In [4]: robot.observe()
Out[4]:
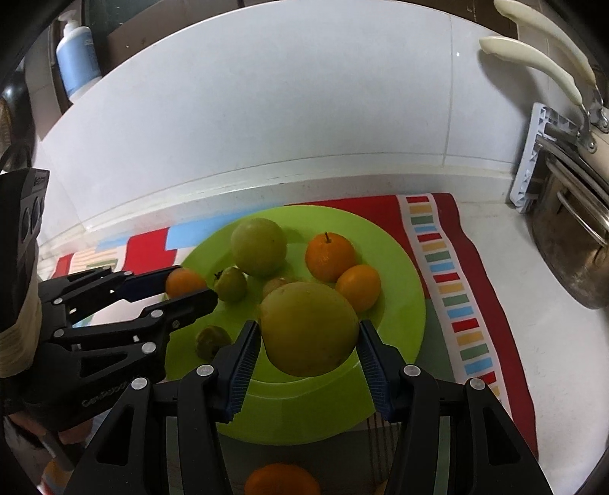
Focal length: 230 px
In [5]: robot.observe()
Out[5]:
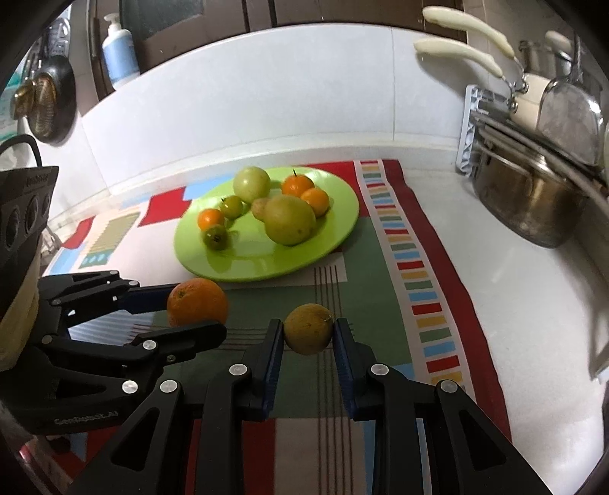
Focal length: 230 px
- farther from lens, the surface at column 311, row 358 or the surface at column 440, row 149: The surface at column 440, row 149
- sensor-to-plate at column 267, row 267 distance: 20.2 centimetres
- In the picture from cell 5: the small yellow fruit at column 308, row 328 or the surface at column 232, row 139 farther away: The surface at column 232, row 139
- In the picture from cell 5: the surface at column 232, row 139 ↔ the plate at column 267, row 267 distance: 25.9 centimetres
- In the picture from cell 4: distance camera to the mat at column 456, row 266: 19.2 centimetres
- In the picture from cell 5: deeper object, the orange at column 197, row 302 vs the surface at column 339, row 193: The surface at column 339, row 193
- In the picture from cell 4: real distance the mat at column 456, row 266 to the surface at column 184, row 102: 32.4 centimetres
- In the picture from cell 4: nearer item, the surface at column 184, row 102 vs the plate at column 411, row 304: The plate at column 411, row 304
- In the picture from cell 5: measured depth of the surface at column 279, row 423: 12.5 centimetres
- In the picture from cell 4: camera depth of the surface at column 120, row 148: 20.3 centimetres
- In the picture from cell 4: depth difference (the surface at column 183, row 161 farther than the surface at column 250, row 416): 11.4 centimetres
